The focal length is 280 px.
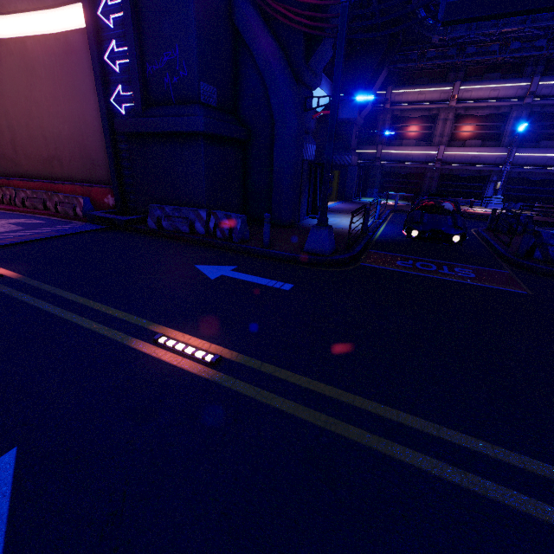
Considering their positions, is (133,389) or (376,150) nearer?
(133,389)

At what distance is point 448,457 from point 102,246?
1013 cm

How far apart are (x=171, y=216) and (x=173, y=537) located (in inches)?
394

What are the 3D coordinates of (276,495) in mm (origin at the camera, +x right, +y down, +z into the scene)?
(-4, 1920, 2434)

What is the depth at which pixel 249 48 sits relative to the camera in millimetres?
11000

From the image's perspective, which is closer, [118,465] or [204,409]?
[118,465]

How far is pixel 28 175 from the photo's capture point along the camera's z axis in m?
15.6

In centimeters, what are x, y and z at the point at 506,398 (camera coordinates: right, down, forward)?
(301, 159, 362)

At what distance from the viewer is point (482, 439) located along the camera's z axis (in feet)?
10.0

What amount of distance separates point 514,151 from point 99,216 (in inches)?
1134

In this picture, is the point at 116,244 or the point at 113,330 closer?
the point at 113,330

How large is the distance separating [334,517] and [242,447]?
1.01m

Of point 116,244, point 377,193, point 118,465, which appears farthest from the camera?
point 377,193

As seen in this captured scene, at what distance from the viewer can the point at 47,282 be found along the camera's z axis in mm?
6289

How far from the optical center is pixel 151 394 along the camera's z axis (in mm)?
3424

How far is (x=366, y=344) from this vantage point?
4.60 meters

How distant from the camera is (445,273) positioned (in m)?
8.06

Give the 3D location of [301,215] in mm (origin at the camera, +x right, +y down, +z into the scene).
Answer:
(1223, -3024, 13727)

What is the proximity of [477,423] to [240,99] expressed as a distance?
13.2 m

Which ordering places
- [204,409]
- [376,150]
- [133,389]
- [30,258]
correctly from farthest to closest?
1. [376,150]
2. [30,258]
3. [133,389]
4. [204,409]

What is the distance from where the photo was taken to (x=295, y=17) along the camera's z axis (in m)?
9.39

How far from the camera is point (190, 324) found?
4.95 m

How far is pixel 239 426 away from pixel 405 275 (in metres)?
6.43
